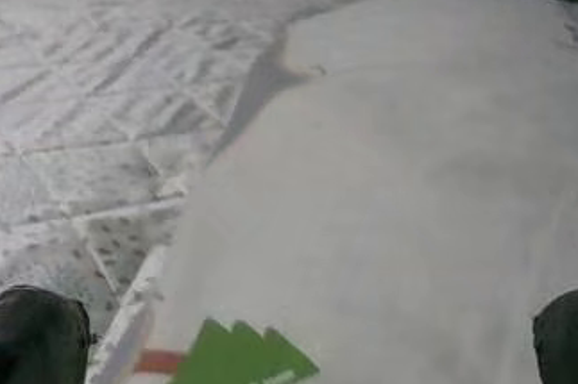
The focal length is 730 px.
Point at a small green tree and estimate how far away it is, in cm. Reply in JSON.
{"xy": [240, 365], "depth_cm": 21.6}
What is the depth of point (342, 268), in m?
0.236
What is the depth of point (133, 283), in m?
0.475
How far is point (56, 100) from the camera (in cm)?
68.7
